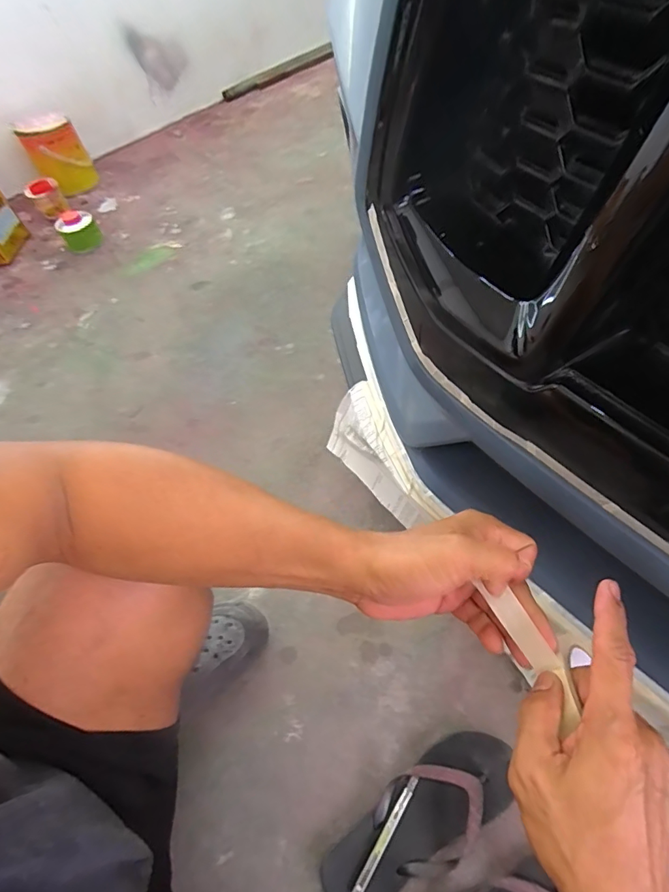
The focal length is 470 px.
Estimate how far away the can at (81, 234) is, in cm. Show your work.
Opposite edges: (66, 210), (90, 251)
True size: about 12.8 cm
Size in pixels = sqrt((90 - 66)^2 + (251 - 210)^2) = 48 px
Distance from the camera = focal length * true size / size in pixels = 470 * 12.8 / 48 = 125.3 cm
